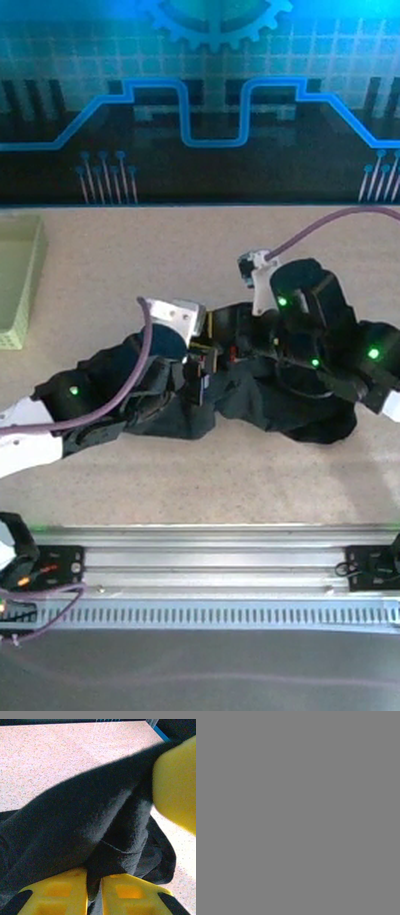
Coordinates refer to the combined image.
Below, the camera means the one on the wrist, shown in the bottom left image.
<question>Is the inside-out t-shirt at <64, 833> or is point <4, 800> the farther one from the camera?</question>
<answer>It would be point <4, 800>.</answer>
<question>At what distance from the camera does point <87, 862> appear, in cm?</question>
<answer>The camera is 8.6 cm from point <87, 862>.</answer>
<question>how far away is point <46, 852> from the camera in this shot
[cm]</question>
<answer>It's roughly 8.7 cm from the lens.</answer>
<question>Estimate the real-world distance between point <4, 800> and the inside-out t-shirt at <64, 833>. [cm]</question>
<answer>About 32.7 cm.</answer>
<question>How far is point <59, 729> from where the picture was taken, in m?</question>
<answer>That's 0.521 m.</answer>
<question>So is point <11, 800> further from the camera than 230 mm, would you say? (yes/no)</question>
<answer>Yes</answer>
